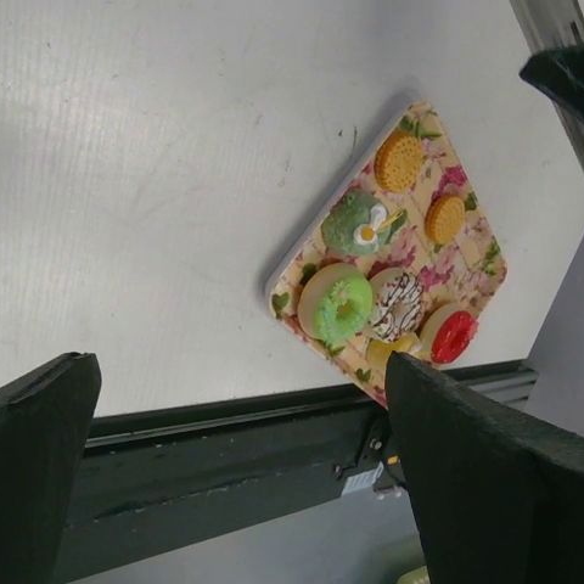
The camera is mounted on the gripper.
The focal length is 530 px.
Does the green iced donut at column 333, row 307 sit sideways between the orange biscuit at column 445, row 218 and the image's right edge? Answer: No.
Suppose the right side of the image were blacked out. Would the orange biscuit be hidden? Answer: Yes.
